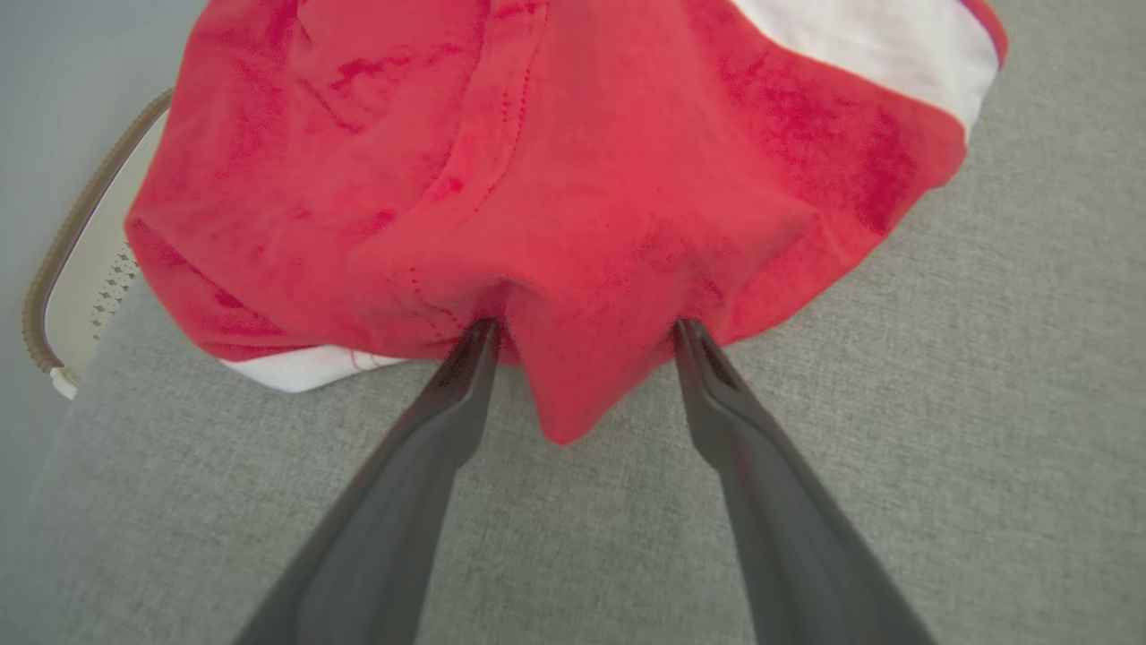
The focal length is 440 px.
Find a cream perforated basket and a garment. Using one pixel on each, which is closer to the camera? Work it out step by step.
Cream perforated basket: pixel (89, 270), depth ≈ 36.3 cm
Garment: pixel (586, 168), depth ≈ 8.2 cm
Comparison: 8.2 < 36.3
Closer: garment
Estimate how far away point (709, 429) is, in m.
0.08
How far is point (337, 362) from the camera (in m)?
0.12
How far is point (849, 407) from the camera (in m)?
0.12
